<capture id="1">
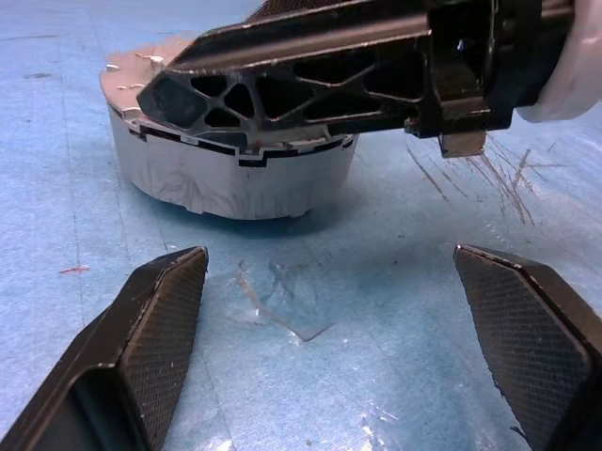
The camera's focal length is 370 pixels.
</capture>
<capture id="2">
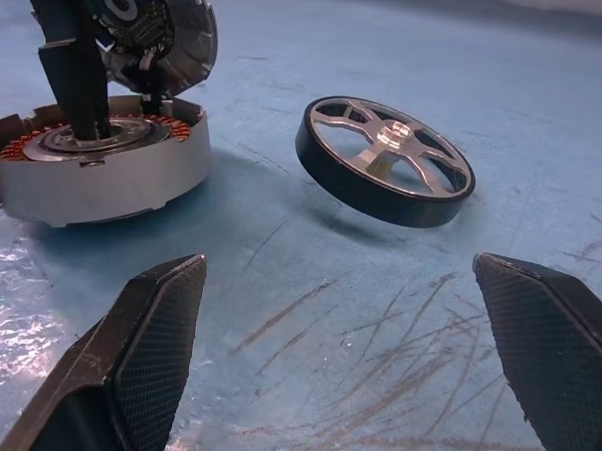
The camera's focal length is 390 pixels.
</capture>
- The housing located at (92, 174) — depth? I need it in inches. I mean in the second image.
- 5.7 inches
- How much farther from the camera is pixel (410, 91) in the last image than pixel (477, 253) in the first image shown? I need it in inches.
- 7.9 inches
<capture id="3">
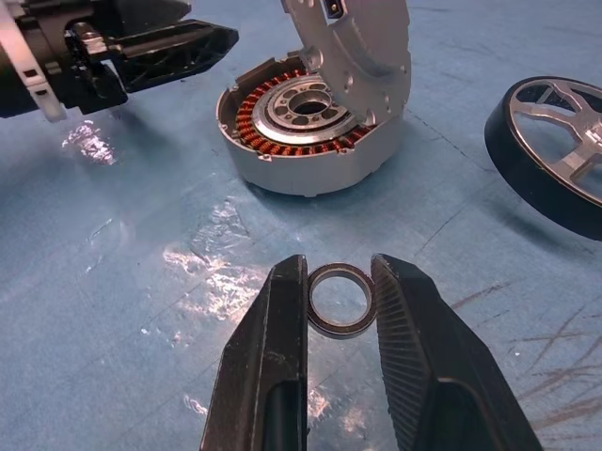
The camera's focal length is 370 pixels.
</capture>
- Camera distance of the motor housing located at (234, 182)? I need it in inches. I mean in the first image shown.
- 4.7 inches
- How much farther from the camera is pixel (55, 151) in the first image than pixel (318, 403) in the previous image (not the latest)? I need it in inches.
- 1.1 inches
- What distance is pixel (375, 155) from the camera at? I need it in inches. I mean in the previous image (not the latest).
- 6.5 inches
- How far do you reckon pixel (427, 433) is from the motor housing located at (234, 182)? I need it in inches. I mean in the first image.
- 3.5 inches
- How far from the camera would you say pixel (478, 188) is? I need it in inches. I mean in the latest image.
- 7.0 inches
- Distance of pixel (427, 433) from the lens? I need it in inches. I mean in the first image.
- 3.5 inches
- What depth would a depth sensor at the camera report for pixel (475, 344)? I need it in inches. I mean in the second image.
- 5.4 inches
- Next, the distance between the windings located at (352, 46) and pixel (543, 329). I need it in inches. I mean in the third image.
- 5.0 inches
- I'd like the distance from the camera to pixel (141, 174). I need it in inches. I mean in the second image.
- 6.0 inches
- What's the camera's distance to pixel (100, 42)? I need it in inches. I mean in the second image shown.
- 7.1 inches
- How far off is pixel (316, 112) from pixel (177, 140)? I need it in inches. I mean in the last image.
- 3.8 inches
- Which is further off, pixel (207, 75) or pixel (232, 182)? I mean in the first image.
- Pixel (232, 182)
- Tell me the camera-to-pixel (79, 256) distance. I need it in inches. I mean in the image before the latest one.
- 6.5 inches
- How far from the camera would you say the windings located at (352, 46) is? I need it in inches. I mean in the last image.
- 5.4 inches
